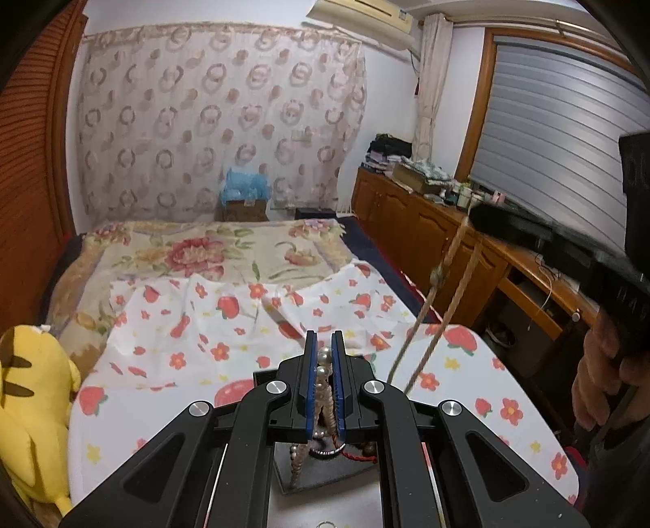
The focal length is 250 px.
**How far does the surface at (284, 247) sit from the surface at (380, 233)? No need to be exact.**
Roughly 1.1 meters

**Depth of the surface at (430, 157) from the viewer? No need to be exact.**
Roughly 1.8 meters

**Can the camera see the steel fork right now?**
Nope

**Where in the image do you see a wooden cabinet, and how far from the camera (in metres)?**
(426, 227), 1.5 meters

